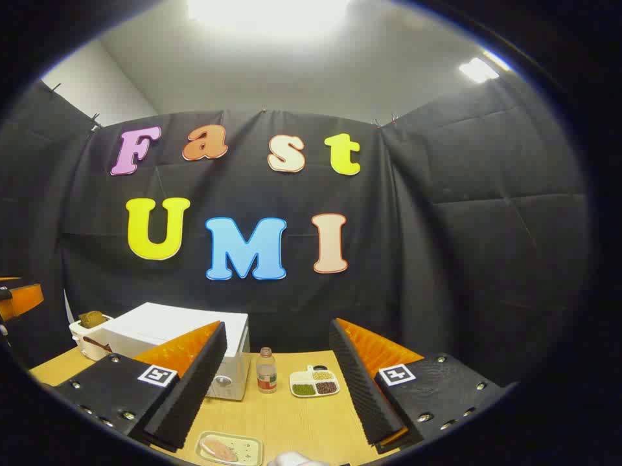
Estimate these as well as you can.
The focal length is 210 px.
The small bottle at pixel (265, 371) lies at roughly 46.0 centimetres from the camera.
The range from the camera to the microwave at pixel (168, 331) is 40.1 centimetres.
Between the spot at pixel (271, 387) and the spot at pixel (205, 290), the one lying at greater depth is the spot at pixel (205, 290).
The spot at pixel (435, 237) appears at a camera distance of 71.1 centimetres.
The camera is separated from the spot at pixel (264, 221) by 89.3 centimetres.
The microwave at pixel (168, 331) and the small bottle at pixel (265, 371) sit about 30.4 centimetres from each other.
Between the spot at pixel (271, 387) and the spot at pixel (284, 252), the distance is 62.3 centimetres.
